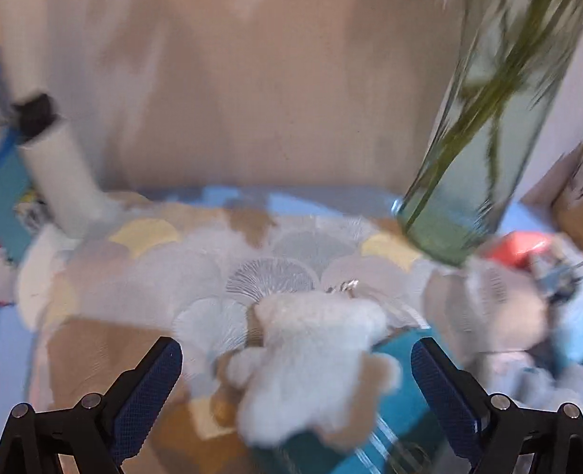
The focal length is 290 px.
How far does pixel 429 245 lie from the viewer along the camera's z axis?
208 millimetres

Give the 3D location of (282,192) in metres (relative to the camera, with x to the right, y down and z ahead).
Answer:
(-0.008, -0.040, 0.257)

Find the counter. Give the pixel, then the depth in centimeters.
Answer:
[269, 268], 18.7 centimeters

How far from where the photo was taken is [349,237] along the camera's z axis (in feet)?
0.695

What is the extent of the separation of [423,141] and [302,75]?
0.125 meters

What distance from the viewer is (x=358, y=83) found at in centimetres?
20.7

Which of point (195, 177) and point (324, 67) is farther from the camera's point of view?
point (195, 177)

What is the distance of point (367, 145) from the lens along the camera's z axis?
0.806 feet

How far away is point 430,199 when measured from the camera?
0.204 meters

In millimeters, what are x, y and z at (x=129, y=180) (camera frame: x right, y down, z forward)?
(-162, -59, 258)

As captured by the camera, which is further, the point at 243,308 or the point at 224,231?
the point at 224,231

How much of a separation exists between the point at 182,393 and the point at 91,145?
0.241m

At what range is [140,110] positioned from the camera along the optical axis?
0.693ft

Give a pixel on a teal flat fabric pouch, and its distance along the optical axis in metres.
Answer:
(345, 472), 0.106 metres

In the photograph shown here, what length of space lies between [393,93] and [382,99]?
0.011 m

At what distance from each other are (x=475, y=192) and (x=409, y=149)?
7.7cm

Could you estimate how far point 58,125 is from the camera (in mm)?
149

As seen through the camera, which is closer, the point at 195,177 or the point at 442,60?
the point at 442,60

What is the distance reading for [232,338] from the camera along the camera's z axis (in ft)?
0.507
